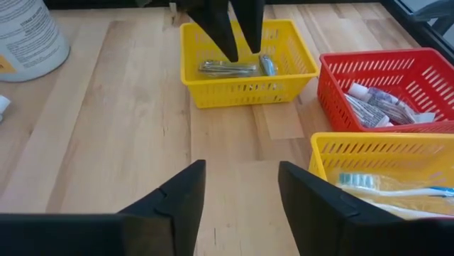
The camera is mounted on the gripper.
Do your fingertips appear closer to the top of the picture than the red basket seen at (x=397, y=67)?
no
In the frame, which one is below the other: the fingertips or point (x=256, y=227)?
point (x=256, y=227)
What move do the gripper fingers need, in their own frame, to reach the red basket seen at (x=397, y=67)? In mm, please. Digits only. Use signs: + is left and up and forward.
-216, 25, 214
